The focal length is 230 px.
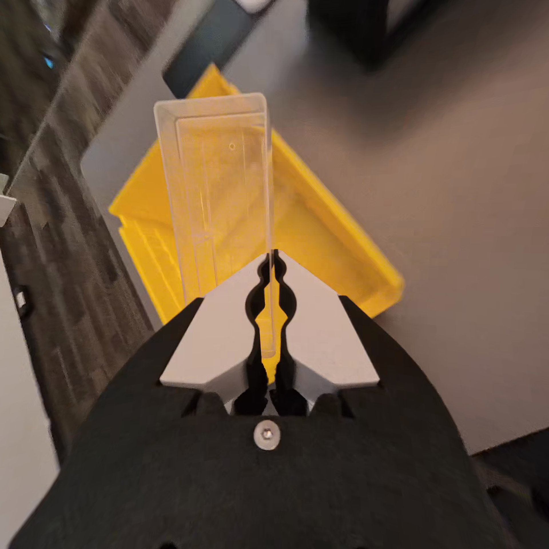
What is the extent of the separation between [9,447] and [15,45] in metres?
3.63

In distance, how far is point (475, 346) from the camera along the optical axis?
8.89 inches

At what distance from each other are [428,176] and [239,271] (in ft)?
0.81

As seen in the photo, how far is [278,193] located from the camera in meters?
0.31

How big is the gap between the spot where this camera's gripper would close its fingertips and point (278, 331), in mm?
177

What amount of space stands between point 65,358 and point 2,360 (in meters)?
0.50

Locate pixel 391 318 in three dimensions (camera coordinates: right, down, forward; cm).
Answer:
(13.0, 4.9, 25.7)

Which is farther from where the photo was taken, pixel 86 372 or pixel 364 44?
pixel 86 372

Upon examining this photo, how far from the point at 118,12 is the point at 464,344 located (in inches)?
106.46

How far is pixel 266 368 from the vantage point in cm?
26.8

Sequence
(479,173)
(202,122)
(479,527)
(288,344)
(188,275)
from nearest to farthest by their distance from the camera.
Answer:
(479,527)
(288,344)
(202,122)
(188,275)
(479,173)

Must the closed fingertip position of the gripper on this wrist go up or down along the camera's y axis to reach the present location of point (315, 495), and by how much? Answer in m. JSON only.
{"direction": "down", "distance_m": 0.054}

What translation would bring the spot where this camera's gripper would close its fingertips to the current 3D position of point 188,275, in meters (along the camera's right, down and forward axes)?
(-0.059, 0.015, 0.008)

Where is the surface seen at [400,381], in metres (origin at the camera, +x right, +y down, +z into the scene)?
(0.035, 0.030, 0.064)

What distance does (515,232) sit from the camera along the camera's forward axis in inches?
8.51

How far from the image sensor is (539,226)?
0.21m

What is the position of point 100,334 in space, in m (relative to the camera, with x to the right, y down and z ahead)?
(-1.226, 0.425, 1.626)

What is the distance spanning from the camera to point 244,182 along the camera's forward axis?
15.4 centimetres

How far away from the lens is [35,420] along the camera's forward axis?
5.719 feet

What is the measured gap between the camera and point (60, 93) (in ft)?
6.36

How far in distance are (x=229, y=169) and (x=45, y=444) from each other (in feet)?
8.64

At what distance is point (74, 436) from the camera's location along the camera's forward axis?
5.606 feet

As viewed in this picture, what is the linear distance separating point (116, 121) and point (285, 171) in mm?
415

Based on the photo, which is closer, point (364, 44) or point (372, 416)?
point (372, 416)

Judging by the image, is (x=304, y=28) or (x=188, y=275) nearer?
(x=188, y=275)

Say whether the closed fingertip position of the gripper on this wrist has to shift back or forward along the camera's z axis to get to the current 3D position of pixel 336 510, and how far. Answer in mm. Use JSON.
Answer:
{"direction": "back", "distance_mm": 113}

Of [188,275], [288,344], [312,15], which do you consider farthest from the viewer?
[312,15]
